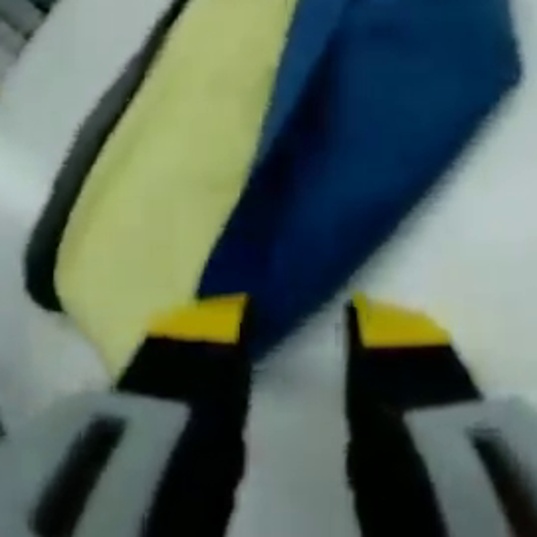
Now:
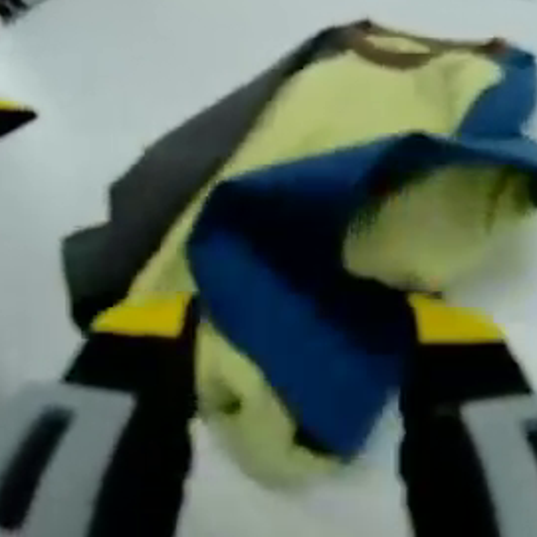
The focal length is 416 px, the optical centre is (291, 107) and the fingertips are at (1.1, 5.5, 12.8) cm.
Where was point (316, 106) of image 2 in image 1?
[196, 35]
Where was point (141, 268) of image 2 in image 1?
[60, 241]
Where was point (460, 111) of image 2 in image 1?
out of view
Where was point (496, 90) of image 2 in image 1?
out of view
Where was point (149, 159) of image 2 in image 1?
[76, 145]
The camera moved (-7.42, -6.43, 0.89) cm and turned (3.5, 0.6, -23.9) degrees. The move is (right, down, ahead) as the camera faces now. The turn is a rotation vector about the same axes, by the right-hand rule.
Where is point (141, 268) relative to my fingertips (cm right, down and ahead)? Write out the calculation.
Match in image 1: (60, 241)
Lens distortion: too large to triangulate
Estimated depth ≈ 21.1 cm
Right of the camera ≈ -8.4 cm
Down from the camera ≈ 9.0 cm
From the fingertips = (right, down, depth) - fingertips = (-8.4, 9.0, 21.1) - (1.1, 5.5, 12.8) = (-9.5, 3.5, 8.3) cm
Between the fingers? no
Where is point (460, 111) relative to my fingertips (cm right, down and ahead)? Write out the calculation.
Match in image 1: out of view, so can't triangulate
Estimated depth ≈ 25.0 cm
Right of the camera ≈ 10.8 cm
Down from the camera ≈ 0.3 cm
From the fingertips = (right, down, depth) - fingertips = (10.8, 0.3, 25.0) - (1.1, 5.5, 12.8) = (9.7, -5.2, 12.2) cm
Between the fingers? no
